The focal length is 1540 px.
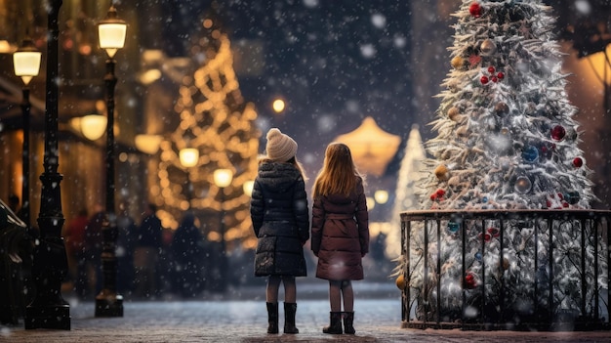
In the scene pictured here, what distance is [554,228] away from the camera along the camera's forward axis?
15.6 meters

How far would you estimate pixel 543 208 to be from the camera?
15547 mm

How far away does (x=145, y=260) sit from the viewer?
3102 cm

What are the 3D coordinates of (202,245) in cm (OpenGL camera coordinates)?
(-223, -161, -3325)

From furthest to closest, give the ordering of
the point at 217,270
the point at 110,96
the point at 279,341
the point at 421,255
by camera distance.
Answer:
the point at 217,270 > the point at 110,96 > the point at 421,255 > the point at 279,341

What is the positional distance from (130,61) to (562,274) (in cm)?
3799

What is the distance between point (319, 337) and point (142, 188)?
39796 mm

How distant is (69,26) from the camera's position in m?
43.2

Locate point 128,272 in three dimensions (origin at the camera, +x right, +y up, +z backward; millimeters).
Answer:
(-3572, -2027, -30969)

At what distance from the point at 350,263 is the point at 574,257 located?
2681 millimetres

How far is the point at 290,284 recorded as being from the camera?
1448 cm

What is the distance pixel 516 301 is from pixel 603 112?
1297cm

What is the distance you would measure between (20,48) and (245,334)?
11.0 metres

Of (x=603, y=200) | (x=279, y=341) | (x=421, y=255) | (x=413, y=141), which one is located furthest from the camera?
(x=413, y=141)

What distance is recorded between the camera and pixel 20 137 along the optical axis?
115 ft

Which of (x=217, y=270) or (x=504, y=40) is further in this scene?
(x=217, y=270)

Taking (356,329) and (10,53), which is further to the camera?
(10,53)

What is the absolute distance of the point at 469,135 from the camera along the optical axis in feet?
52.4

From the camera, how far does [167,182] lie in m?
55.7

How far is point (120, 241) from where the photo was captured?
36.3 meters

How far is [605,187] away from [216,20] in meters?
43.6

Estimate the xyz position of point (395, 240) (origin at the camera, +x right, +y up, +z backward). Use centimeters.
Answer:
(418, -321, -7119)

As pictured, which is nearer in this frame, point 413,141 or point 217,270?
point 217,270
